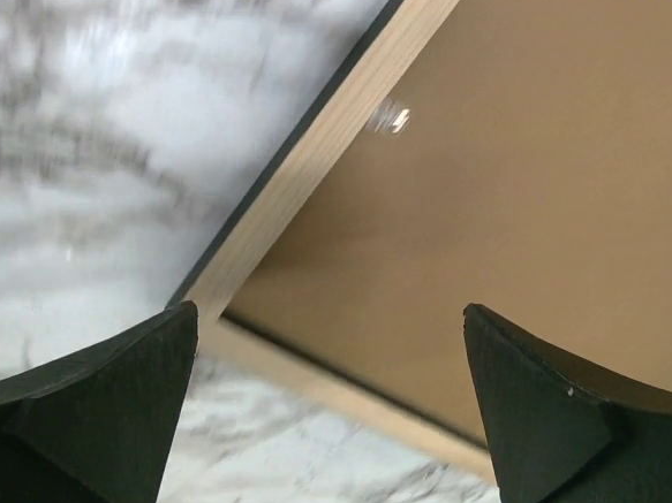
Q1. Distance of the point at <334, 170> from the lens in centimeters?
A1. Looks like 17.6 centimetres.

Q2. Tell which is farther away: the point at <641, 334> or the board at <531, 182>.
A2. Probably the point at <641, 334>.

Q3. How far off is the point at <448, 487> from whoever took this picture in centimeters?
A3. Somewhere near 27.8 centimetres.

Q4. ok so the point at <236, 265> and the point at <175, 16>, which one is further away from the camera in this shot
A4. The farther one is the point at <236, 265>.

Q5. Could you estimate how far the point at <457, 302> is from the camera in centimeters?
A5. About 21.2 centimetres.

